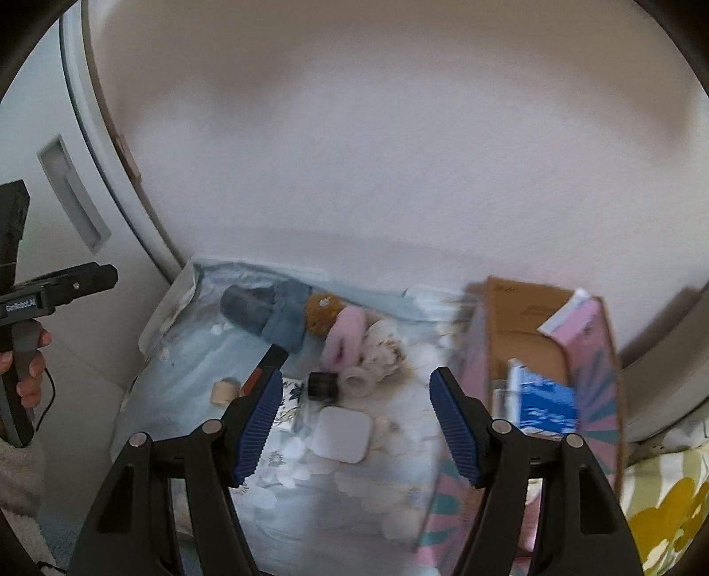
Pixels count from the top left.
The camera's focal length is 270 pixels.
What's the range from the camera to the point at 380,428?

27.5 cm.

What's the range from the camera to the point at 548,273?

26.3 cm.

What's the range from the camera to the point at 414,459?

25.0 cm.

What's the range from the camera to the point at 525,298?

26.9 cm.

